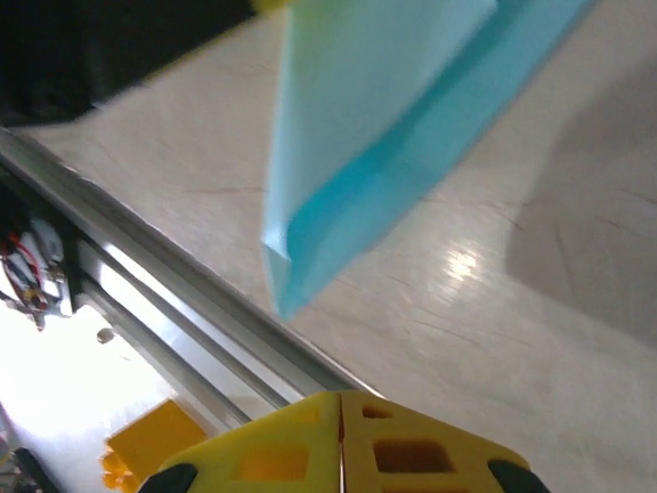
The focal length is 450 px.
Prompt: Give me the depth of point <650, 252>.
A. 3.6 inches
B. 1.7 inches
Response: A. 3.6 inches

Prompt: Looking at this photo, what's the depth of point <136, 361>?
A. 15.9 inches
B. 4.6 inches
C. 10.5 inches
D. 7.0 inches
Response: C. 10.5 inches

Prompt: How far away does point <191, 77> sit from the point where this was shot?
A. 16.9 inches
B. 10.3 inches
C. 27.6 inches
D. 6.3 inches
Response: D. 6.3 inches

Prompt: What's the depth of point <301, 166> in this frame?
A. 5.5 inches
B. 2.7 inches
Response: A. 5.5 inches

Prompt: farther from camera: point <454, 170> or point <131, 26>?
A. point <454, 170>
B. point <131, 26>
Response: A. point <454, 170>

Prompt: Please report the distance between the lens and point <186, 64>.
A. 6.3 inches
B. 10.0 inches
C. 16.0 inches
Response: A. 6.3 inches

